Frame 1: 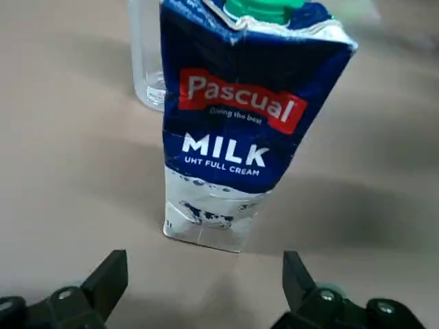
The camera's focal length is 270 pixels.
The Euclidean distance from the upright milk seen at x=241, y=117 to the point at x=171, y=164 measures 5.4 cm.
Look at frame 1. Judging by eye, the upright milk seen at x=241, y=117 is 12.9 cm from the camera.
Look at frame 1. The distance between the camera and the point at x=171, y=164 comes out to 15.8 cm.
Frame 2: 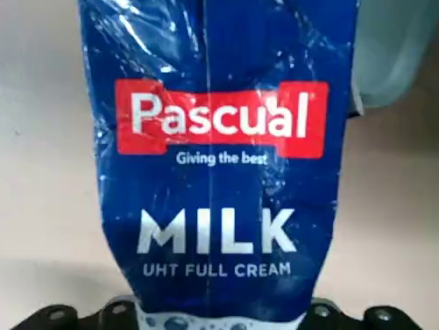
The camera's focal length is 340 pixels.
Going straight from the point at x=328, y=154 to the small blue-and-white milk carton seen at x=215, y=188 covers 2.5 cm.
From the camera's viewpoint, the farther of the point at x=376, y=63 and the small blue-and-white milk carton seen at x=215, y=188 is the point at x=376, y=63.
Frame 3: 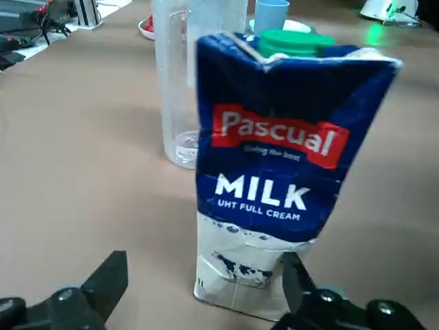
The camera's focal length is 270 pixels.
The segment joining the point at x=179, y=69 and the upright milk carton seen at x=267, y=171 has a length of 17.8 cm.
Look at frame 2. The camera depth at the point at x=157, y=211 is 7.5 cm.
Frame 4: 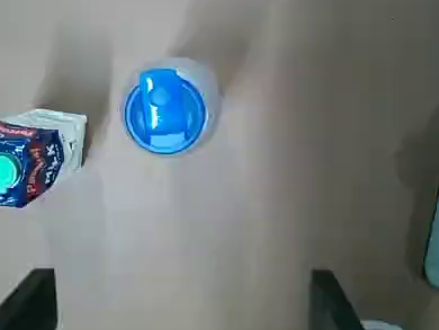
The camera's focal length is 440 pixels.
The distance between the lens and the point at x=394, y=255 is 63.0 cm.
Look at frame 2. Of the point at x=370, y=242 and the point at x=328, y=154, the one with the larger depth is the point at x=370, y=242.
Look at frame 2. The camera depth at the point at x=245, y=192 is 7.3 cm.
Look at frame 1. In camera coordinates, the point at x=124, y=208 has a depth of 25.3 cm.
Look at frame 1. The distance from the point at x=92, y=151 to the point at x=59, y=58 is 17.5 cm.
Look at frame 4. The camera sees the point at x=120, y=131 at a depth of 58.1 cm.
